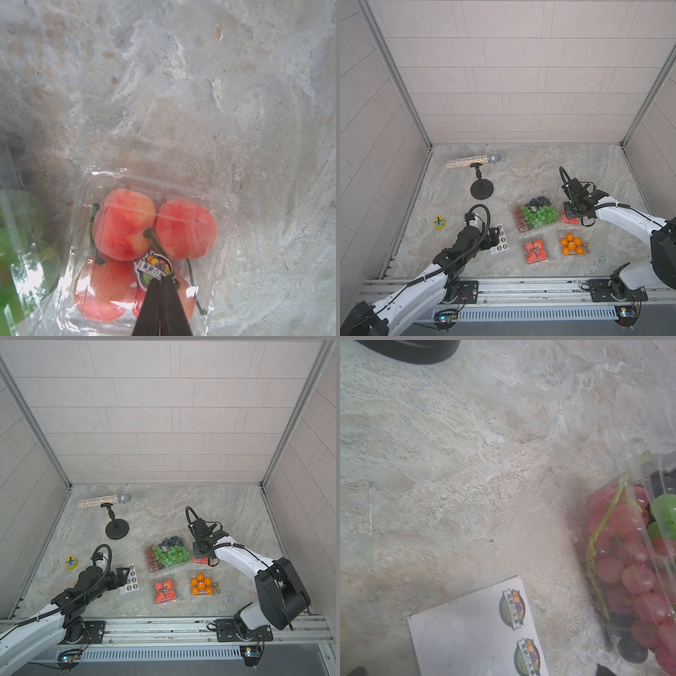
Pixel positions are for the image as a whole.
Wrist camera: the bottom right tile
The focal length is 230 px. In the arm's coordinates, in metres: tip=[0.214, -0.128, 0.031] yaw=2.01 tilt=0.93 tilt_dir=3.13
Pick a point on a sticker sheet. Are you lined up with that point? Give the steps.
Sticker sheet: pixel (458, 648)
Going straight down, the gripper lands at: (457, 665)
Offset right in the image ≈ 0.000 m
Offset up in the image ≈ 0.008 m
Image right, in the arm's axes = (cos(yaw), sin(yaw)) = (cos(2.01), sin(2.01)) = (-0.425, 0.905)
Image up, in the arm's axes = (-sin(yaw), cos(yaw)) = (-0.905, -0.425)
Move = offset right · image right + offset up · image up = 0.000 · (-0.425, 0.905) + 0.008 · (-0.905, -0.425) = (-0.007, -0.003) m
Target = tip + move = (0.214, -0.128) + (-0.007, -0.003) = (0.207, -0.131) m
Length of the move = √((-0.007)² + (-0.003)²) = 0.008 m
Lined up (within 0.02 m)? 0.008 < 0.02, so yes
